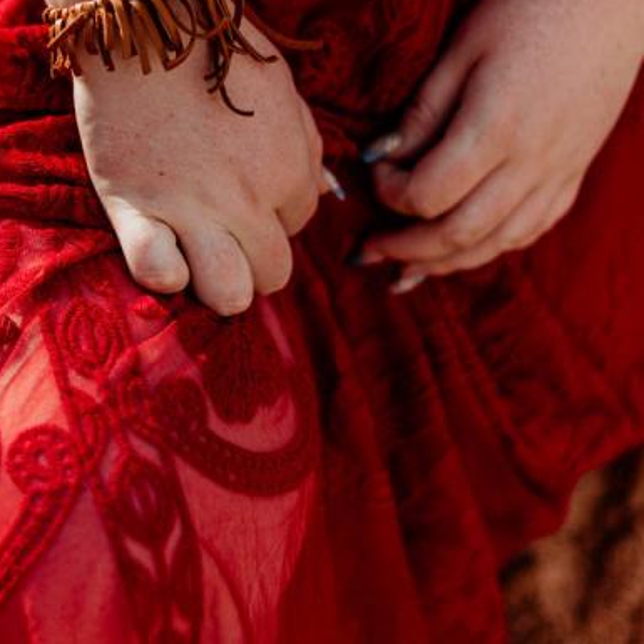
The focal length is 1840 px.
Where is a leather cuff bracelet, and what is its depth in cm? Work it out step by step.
Position in the image: (163, 19)
Endpoints: (49, 29), (316, 42)
Size in pixels = √((316 − 49)² + (42 − 29)²) = 267 px
True size ≈ 10.2 cm
Distance = focal length × true size ÷ size in pixels = 1840 × 10.2 ÷ 267 = 70.3 cm
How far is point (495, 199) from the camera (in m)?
0.818
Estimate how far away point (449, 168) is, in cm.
80.3
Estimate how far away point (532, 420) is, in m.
0.913
